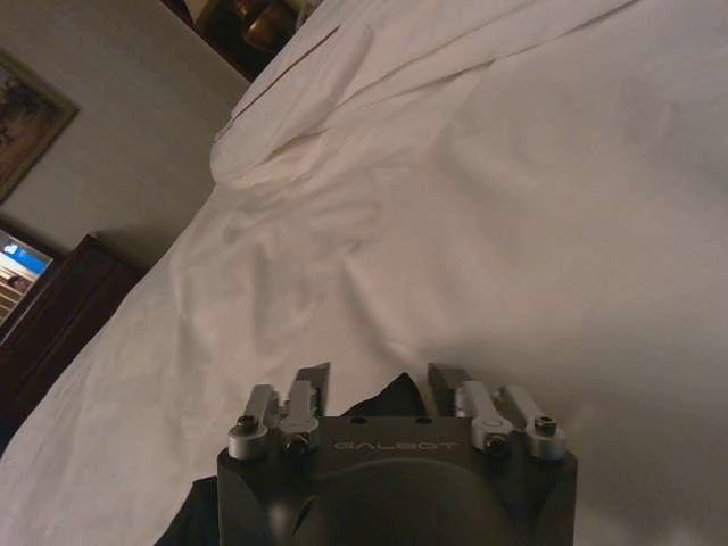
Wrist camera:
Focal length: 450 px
The spot at column 58, row 248 and the spot at column 639, row 139: which of them is farther from the lens? Answer in JSON.
=> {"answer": "spot at column 58, row 248"}
What's the depth of the spot at column 148, row 284 in this frame in centimetres? Answer in JSON.
=> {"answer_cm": 110.5}
is the camera less than 95 centimetres away from the spot at column 337, row 242
Answer in JSON.
=> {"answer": true}
The spot at column 249, row 157 and the spot at column 178, row 173: which is further from the camera? Answer in JSON.
=> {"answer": "spot at column 178, row 173"}
Report the point-to-point distance between the spot at column 593, row 113 and the spot at column 58, row 248. [centimetres] Answer in JSON.
=> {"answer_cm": 339.3}
Quick one: depth of the spot at column 593, row 113 in centimetres? Answer in JSON.
=> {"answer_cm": 22.4}
